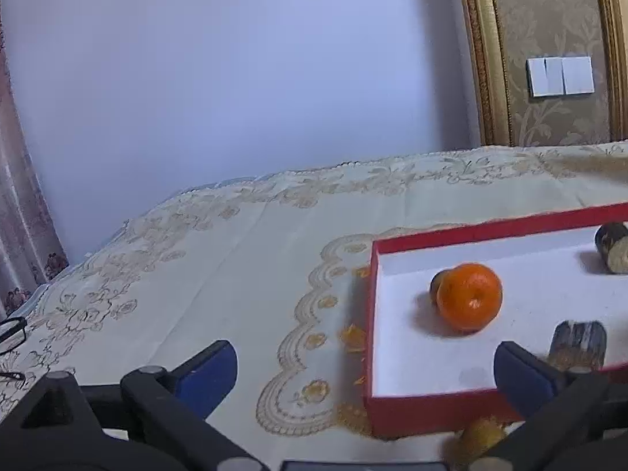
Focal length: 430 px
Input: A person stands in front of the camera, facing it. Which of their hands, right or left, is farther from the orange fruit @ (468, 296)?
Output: Right.
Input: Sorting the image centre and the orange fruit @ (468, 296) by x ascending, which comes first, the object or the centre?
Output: The centre.
